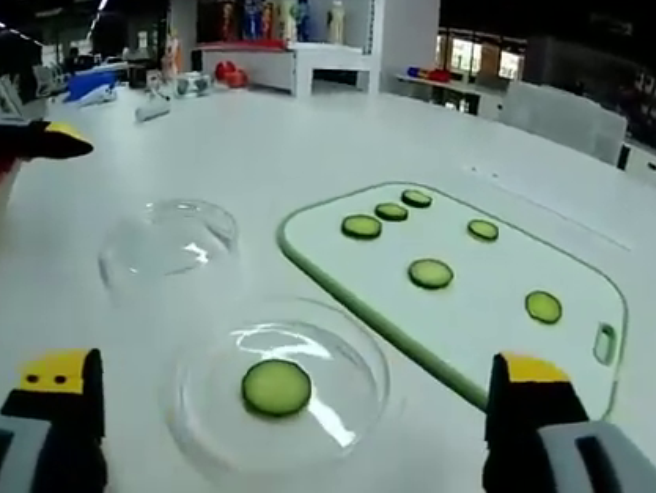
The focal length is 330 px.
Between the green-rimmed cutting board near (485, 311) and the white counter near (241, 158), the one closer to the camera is the green-rimmed cutting board.
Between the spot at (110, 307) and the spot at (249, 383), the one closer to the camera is the spot at (249, 383).
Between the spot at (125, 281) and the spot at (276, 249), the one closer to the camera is the spot at (125, 281).
